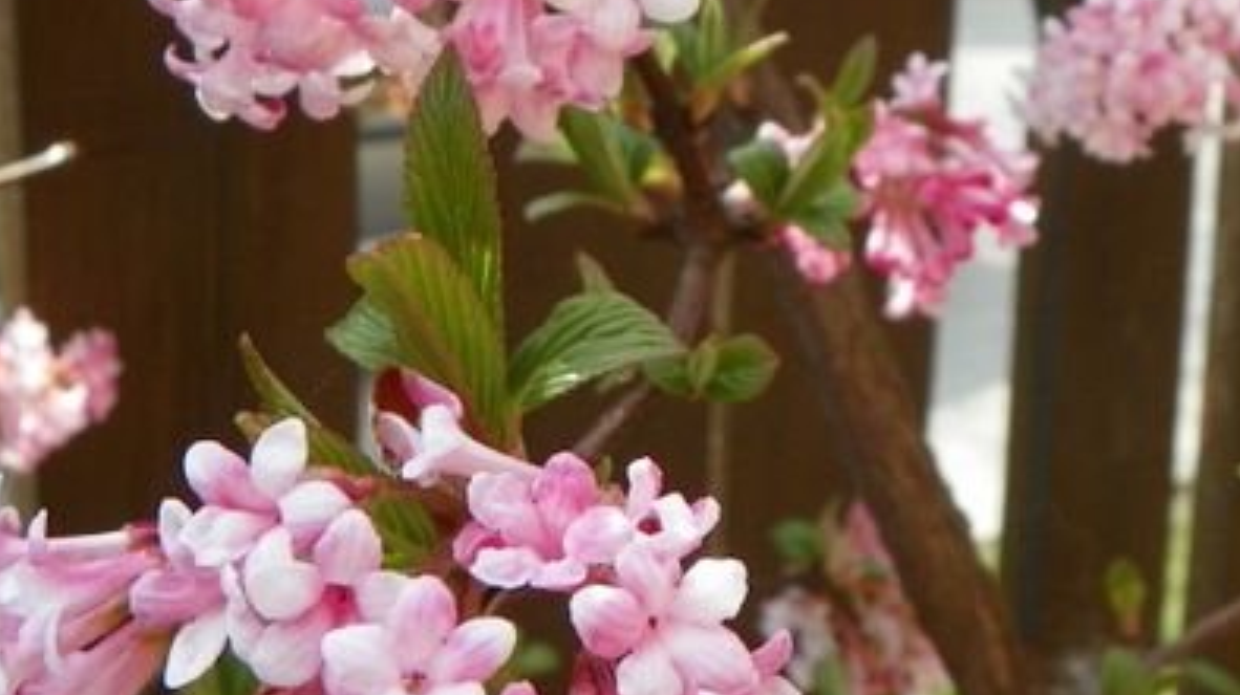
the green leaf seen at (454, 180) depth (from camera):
311 millimeters.
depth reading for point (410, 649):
276 millimeters.
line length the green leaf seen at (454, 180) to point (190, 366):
290 millimeters.
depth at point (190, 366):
592 millimeters.
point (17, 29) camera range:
557 millimeters.
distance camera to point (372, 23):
321 millimeters.
